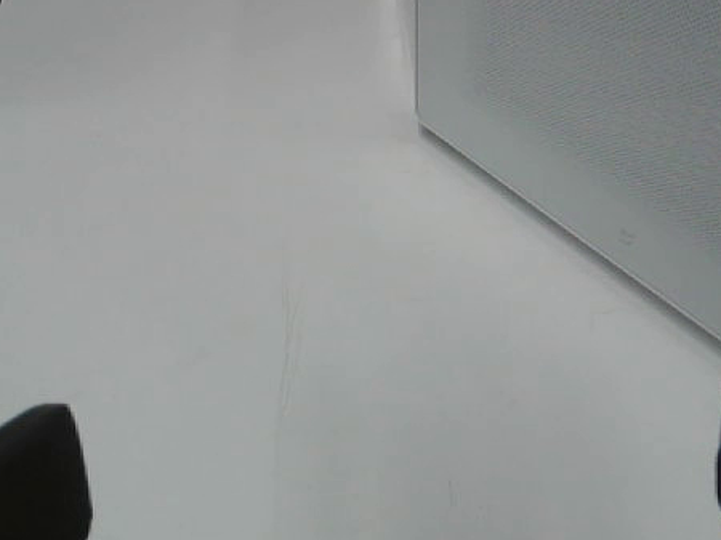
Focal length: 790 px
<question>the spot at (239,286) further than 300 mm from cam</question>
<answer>Yes</answer>
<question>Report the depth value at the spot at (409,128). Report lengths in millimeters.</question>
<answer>554 mm</answer>
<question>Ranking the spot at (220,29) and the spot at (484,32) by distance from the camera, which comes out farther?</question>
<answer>The spot at (220,29)</answer>
